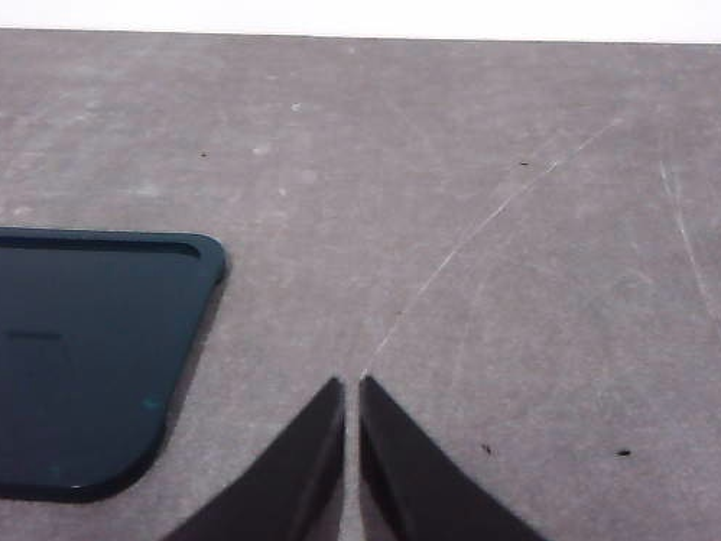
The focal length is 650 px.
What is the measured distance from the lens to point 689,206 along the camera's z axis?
41.4 centimetres

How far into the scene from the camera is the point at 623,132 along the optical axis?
503 mm

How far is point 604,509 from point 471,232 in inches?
7.14

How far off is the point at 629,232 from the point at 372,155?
17.8 cm

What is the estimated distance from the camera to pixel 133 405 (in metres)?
0.268

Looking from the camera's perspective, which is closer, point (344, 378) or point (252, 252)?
point (344, 378)

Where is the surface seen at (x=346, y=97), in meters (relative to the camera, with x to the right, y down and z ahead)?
(-0.012, -0.146, 0.547)

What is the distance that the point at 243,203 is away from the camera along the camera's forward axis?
1.326ft

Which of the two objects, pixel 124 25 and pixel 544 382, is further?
pixel 124 25

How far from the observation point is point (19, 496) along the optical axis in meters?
0.236

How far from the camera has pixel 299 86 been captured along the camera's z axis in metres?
0.567

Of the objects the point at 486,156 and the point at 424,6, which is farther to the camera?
the point at 424,6

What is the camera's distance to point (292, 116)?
1.685ft

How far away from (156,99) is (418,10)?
29.1 centimetres

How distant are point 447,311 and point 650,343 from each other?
0.311ft

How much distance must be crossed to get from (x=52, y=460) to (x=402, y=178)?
272 mm

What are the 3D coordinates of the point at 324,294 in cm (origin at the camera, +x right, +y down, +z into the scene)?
(-1.9, 1.2, 33.5)

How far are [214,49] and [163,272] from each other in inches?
14.73

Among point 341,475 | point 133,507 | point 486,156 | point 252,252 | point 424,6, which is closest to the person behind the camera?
point 341,475

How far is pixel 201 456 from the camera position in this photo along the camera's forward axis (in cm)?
25.5

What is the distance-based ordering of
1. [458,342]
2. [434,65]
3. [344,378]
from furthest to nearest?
1. [434,65]
2. [458,342]
3. [344,378]

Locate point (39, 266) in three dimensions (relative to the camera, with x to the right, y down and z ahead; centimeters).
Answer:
(-16.6, -0.2, 33.8)

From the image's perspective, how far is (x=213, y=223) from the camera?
38.4cm
